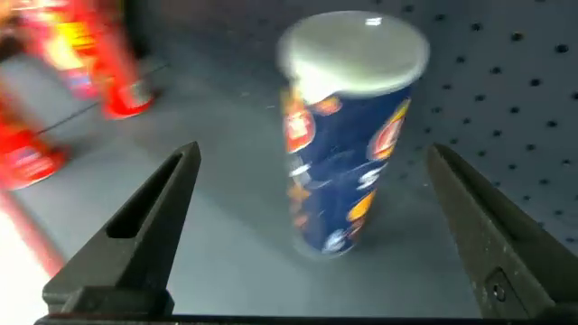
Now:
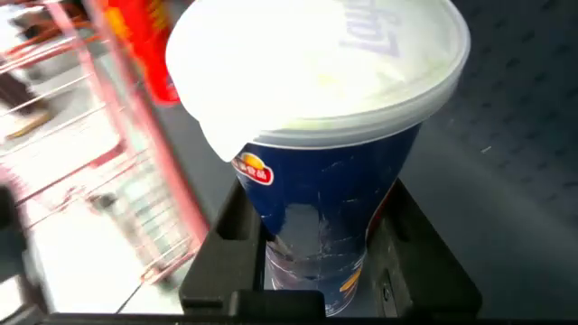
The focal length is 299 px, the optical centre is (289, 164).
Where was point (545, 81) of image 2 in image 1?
hidden
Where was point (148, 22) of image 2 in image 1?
out of view
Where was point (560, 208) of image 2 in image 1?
[431, 195]
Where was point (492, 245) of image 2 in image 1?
[390, 245]
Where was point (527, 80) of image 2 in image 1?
hidden
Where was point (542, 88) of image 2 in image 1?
hidden
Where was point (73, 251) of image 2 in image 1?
out of view
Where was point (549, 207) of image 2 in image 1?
[424, 195]
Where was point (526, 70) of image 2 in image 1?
hidden
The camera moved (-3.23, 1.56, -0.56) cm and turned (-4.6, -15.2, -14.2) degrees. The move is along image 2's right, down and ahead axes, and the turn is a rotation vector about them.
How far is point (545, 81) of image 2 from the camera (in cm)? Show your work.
Same point in image 1: hidden, so can't triangulate
Depth by eye ≈ 25.9 cm
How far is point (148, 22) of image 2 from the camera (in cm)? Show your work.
Same point in image 1: out of view, so can't triangulate
Depth by eye ≈ 32.7 cm
